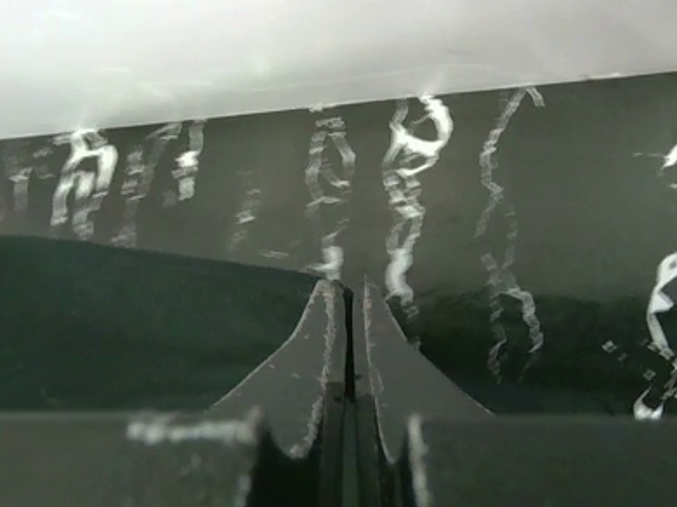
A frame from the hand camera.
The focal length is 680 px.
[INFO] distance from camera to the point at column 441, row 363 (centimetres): 27.3
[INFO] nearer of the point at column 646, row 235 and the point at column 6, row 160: point at column 646, row 235
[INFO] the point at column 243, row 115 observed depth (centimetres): 35.2
